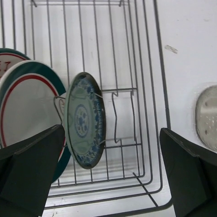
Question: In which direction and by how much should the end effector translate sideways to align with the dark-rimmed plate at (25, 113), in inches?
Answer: Left by 4.6 in

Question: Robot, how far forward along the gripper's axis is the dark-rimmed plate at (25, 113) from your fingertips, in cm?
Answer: About 6.3 cm

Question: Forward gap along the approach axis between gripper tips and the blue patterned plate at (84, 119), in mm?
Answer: About 91 mm

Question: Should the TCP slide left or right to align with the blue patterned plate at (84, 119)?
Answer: Left

